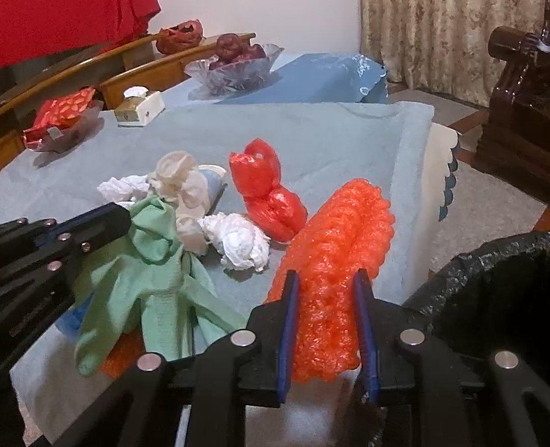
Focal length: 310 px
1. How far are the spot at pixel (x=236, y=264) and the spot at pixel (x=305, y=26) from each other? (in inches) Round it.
88in
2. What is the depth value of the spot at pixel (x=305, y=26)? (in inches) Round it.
76in
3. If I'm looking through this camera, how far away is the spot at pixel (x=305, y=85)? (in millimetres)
710mm
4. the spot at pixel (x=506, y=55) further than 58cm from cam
yes
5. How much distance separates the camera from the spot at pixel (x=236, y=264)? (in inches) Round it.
10in
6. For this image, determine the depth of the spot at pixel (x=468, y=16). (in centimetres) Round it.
139cm
